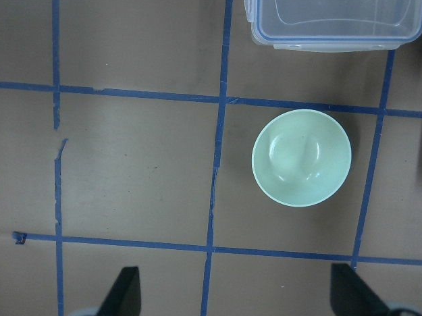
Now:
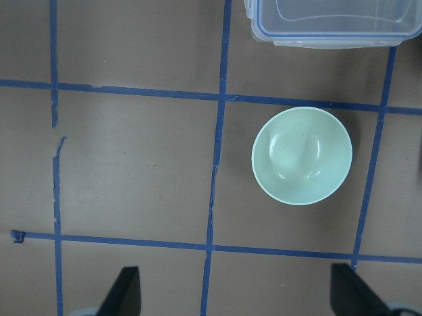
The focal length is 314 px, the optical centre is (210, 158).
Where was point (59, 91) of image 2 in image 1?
[61, 93]
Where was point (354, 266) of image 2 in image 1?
[354, 267]
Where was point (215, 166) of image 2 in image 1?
[216, 168]
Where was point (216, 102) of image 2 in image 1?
[216, 104]
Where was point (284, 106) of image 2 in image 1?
[284, 108]
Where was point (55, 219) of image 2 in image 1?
[57, 221]
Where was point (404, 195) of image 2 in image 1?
[403, 197]
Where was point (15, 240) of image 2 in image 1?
[17, 242]
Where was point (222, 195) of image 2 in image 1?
[222, 197]
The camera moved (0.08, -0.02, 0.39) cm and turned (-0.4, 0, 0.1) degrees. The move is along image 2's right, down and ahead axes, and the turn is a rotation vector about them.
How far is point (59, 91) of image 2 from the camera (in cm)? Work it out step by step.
Match in image 1: (61, 93)
Lens distortion: small
Without the rotation = (61, 93) rotated by (0.4, 0, -0.1) degrees = (61, 91)
Disparity in x = 61 - 59 = 2 px, too small to triangulate
Estimated depth ≈ 46.0 cm
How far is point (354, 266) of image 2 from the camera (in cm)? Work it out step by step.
Match in image 1: (354, 267)
Lens distortion: small
Without the rotation = (354, 267) rotated by (0.4, 0, -0.1) degrees = (354, 264)
Disparity in y = 264 - 266 = -2 px, too small to triangulate
Estimated depth ≈ 51.4 cm
